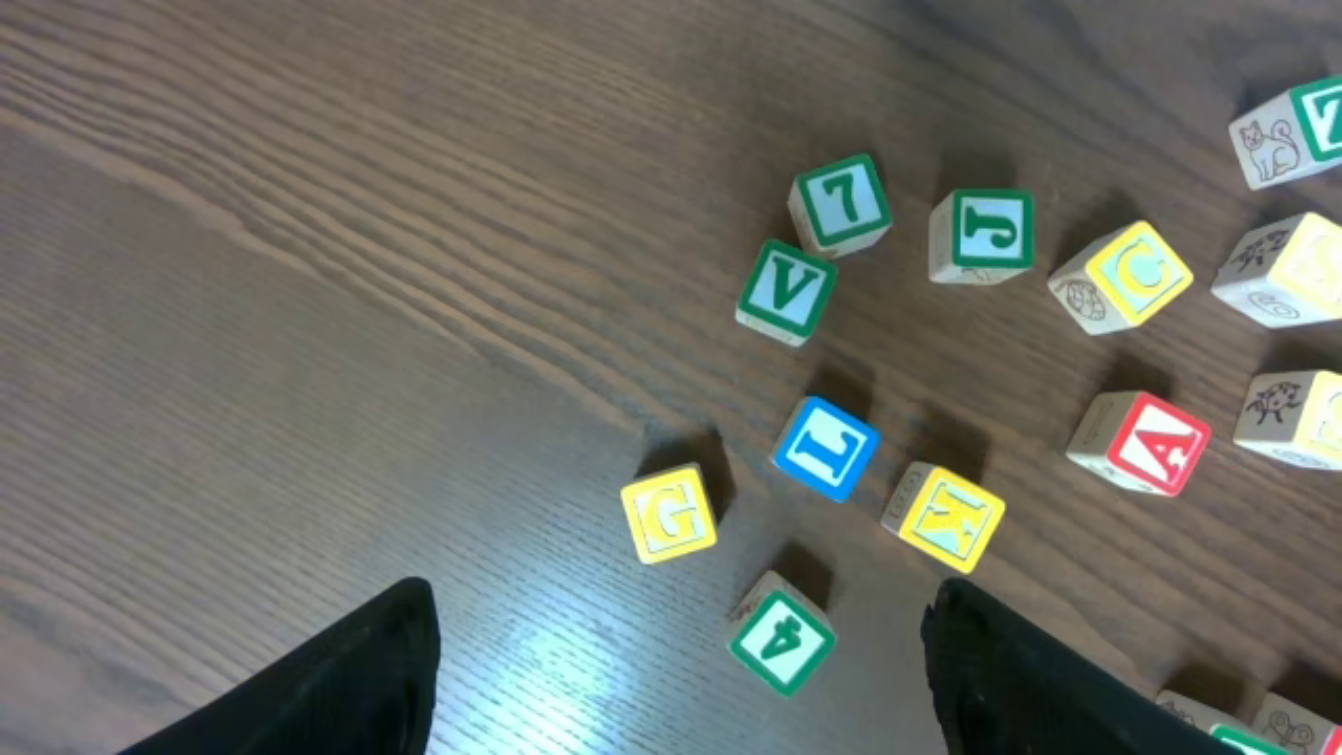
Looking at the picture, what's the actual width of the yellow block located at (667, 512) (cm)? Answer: 3.1 cm
